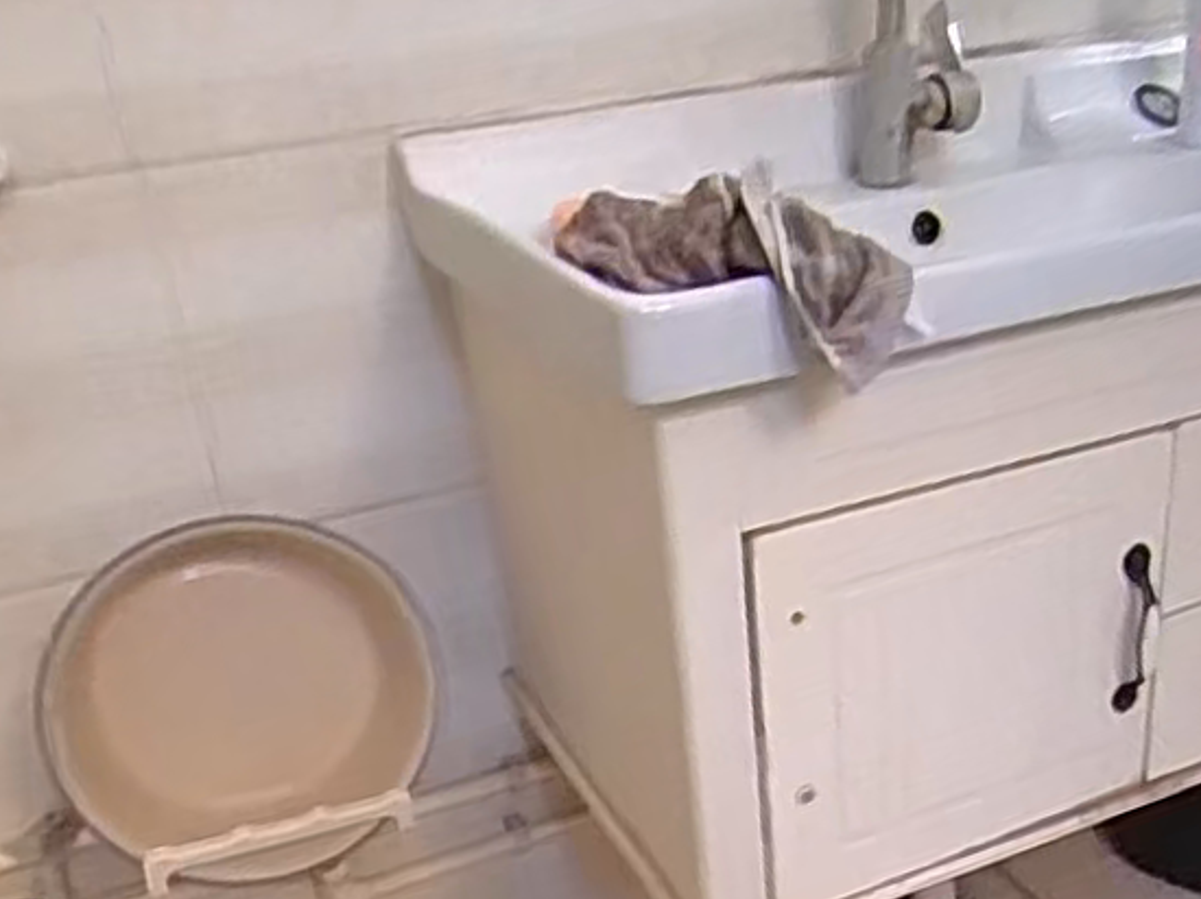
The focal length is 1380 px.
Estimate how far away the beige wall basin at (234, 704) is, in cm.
106.5
